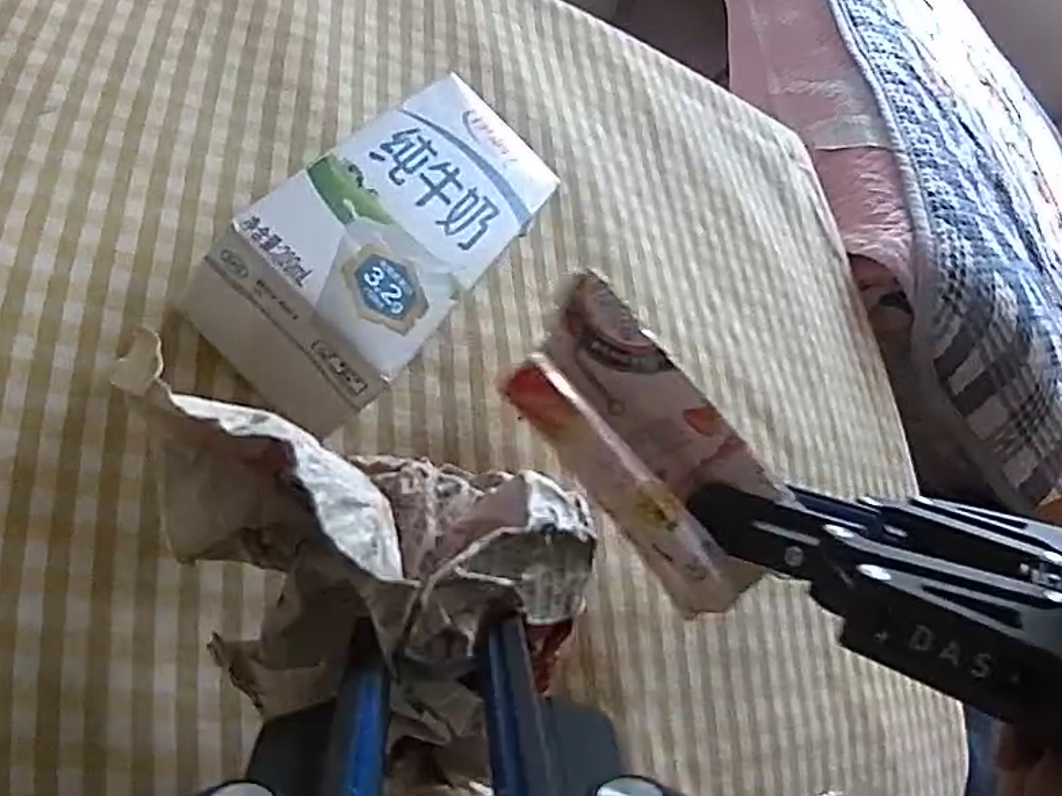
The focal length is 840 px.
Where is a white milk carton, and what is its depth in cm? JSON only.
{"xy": [351, 264], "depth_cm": 19.0}
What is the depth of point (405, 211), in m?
0.208
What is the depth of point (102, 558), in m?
0.172
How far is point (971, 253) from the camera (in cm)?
44.2
